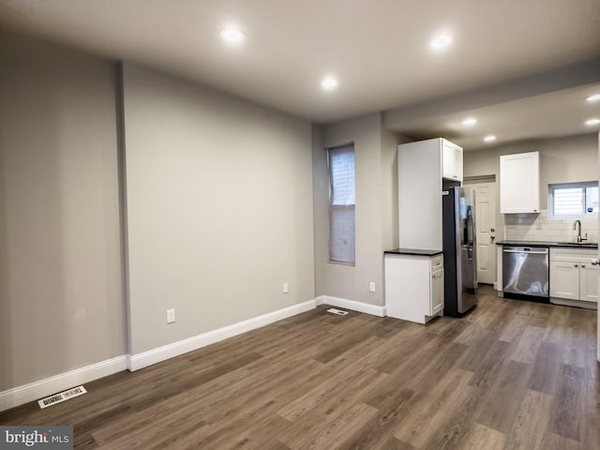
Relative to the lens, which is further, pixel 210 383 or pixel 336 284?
pixel 336 284

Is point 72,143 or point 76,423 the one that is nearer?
point 76,423

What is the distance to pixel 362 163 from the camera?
14.4 ft

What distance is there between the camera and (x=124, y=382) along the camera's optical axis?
2.59 meters

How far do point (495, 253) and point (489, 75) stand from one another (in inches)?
148

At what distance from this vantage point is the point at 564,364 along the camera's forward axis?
2777 millimetres

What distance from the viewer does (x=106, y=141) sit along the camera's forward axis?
2748 millimetres

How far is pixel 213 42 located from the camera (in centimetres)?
248

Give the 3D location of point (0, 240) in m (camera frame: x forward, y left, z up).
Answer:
(2.25, 2.14, -0.11)

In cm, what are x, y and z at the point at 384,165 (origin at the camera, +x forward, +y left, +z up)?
(430, -115, 81)

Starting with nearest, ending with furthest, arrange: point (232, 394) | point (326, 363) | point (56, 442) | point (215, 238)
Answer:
1. point (56, 442)
2. point (232, 394)
3. point (326, 363)
4. point (215, 238)

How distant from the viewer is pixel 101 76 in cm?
272

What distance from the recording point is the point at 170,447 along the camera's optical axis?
184cm

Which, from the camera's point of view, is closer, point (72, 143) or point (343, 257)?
point (72, 143)

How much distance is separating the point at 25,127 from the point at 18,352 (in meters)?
1.67

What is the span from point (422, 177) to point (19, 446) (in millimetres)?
4562

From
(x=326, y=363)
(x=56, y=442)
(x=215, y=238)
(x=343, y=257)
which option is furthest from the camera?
(x=343, y=257)

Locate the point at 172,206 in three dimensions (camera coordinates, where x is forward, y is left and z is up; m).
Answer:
(3.05, 1.24, 0.18)

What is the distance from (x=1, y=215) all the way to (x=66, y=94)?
1051 mm

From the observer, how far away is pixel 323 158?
4.88m

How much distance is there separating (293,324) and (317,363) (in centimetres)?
108

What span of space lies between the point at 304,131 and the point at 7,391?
13.3 feet

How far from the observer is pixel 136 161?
2.81 m
